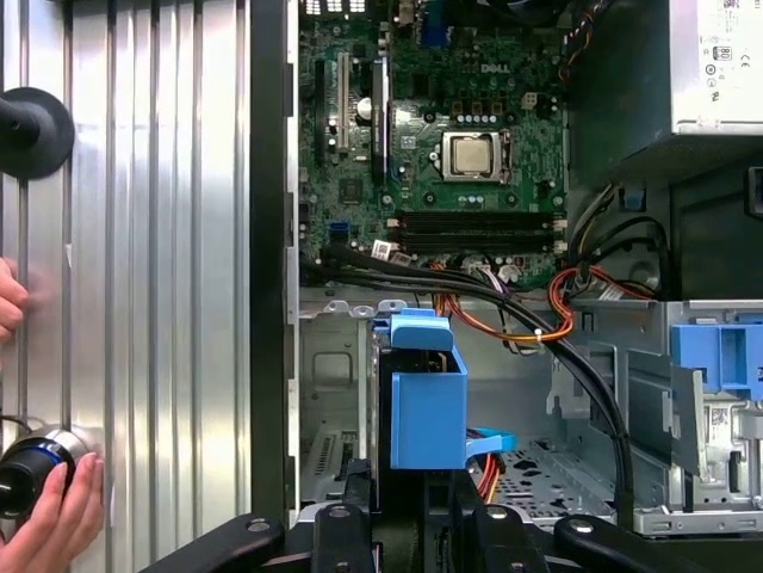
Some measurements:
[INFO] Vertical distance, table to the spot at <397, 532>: 0.313 meters
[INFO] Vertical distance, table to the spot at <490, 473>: 0.159 meters
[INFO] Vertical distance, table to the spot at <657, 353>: 0.149 meters
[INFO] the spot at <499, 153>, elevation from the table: 0.021 meters
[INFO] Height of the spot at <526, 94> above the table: 0.018 meters
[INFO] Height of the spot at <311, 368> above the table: 0.000 meters
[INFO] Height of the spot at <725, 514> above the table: 0.162 meters
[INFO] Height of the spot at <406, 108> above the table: 0.015 meters
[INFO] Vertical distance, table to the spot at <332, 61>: 0.019 meters
